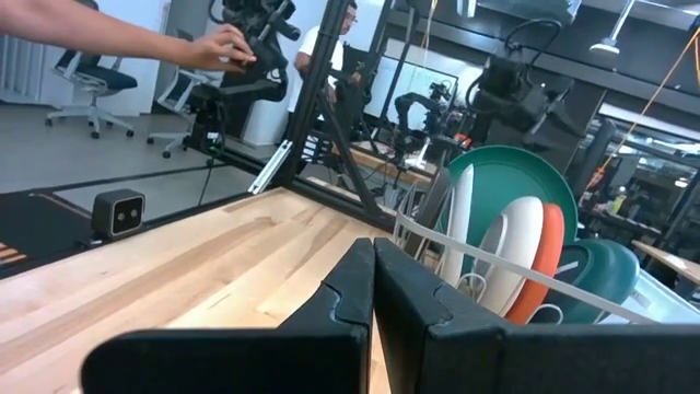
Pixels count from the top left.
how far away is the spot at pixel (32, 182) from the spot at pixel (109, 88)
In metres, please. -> roughly 1.470 m
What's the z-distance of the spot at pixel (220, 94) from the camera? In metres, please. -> roughly 0.833 m
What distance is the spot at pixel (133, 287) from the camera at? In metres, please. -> roughly 0.353 m
